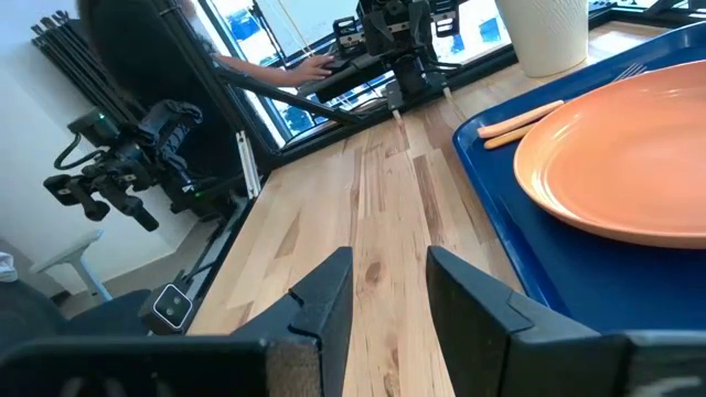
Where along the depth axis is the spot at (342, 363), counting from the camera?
Approx. 8.6 cm

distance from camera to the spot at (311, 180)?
Approx. 66.3 cm

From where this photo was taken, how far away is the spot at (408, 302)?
Approx. 31.9 cm

